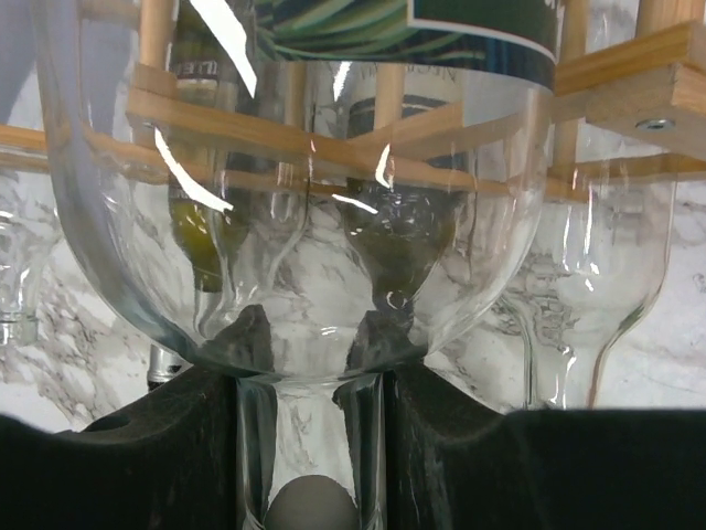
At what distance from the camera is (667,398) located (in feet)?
1.02

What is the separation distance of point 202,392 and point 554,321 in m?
0.15

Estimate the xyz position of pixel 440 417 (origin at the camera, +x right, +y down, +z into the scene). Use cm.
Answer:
(1.3, 2.3, 7.3)

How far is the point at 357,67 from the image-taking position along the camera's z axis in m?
0.09

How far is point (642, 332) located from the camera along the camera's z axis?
0.32 m

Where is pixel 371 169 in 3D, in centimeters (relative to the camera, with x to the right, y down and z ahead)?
(0.3, -1.9, 9.5)

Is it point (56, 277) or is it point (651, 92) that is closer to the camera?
point (651, 92)

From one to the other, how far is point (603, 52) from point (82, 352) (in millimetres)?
464

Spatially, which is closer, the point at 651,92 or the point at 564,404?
the point at 651,92

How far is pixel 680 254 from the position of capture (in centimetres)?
31.1

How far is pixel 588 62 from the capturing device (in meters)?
0.12

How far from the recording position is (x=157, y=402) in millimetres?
82

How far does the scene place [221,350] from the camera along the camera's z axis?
3.75 inches

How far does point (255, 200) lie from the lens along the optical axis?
9.3 centimetres

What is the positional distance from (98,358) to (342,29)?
0.43m

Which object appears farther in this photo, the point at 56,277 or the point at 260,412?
the point at 56,277

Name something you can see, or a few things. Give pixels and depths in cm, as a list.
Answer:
- wine bottle (306, 221): 9.5 cm
- wine rack (703, 99): 10.6 cm

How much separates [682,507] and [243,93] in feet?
0.28
